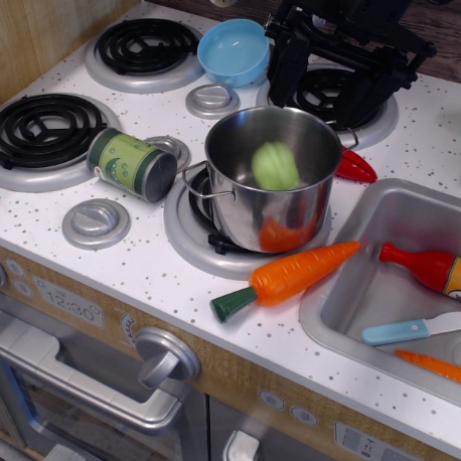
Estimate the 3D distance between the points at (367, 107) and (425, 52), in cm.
4.6
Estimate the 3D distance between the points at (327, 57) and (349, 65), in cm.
1.5
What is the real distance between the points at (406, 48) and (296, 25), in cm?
6.7
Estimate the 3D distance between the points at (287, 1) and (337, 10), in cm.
3.1
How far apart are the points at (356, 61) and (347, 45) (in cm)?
1.1
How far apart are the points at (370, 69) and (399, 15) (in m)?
0.041
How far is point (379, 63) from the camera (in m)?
0.370
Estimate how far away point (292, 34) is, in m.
0.346
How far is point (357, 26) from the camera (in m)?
0.344
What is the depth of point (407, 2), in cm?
33.3
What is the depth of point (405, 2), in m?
0.333
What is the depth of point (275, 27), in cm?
35.1
